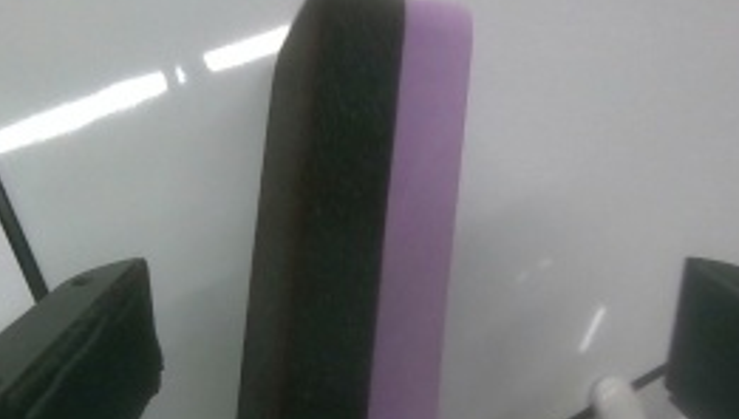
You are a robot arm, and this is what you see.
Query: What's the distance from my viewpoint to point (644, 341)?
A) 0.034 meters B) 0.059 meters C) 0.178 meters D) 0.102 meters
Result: C) 0.178 meters
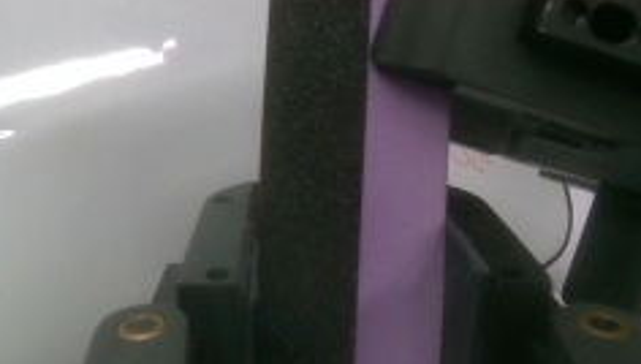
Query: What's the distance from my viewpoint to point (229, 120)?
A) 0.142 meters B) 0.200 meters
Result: B) 0.200 meters
